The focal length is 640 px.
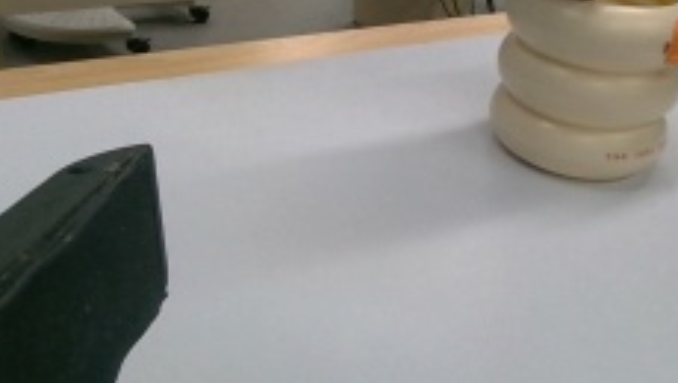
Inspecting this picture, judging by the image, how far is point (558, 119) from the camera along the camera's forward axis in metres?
0.330

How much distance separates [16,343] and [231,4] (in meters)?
2.418

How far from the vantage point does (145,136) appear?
0.366 metres

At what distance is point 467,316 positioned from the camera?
260mm

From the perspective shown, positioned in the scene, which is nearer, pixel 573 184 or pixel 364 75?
pixel 573 184

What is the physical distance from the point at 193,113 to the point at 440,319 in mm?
210

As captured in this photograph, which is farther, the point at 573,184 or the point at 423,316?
the point at 573,184

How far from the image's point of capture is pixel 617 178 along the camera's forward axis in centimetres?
34.3

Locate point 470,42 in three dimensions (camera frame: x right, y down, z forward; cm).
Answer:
(10.9, -12.3, 51.4)

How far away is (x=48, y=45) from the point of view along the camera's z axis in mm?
1917

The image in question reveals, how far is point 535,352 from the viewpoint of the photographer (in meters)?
0.246

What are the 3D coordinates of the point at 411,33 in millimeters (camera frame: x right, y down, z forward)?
(67, -145, 576)

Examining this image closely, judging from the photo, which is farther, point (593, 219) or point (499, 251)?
point (593, 219)

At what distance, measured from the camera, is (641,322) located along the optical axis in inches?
10.21

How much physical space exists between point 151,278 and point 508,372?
0.177m

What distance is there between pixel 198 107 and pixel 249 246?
137 mm

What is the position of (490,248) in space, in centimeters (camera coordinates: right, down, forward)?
(7.1, 2.6, 29.6)

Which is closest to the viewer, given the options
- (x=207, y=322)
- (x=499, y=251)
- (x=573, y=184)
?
(x=207, y=322)

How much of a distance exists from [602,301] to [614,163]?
3.73 inches

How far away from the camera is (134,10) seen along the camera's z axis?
219.3cm

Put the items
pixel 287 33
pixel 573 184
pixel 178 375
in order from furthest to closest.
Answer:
1. pixel 287 33
2. pixel 573 184
3. pixel 178 375

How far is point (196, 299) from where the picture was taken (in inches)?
10.41

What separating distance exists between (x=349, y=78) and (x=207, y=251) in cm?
20.2
